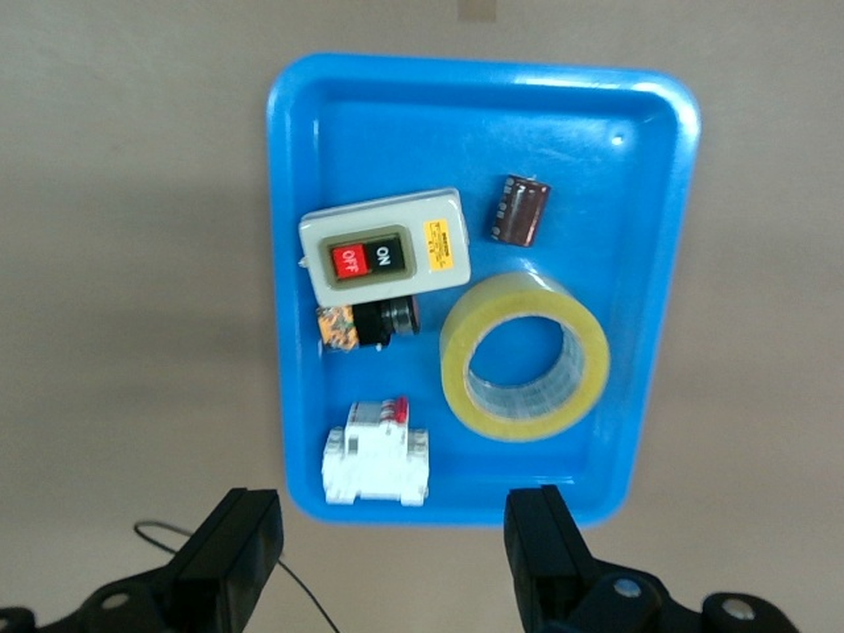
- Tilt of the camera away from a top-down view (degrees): 18 deg
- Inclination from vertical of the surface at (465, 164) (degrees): 90 deg
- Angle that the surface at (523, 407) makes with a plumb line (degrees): 2 deg
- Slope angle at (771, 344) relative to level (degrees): 0 deg
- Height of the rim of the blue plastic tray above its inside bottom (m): 0.03 metres
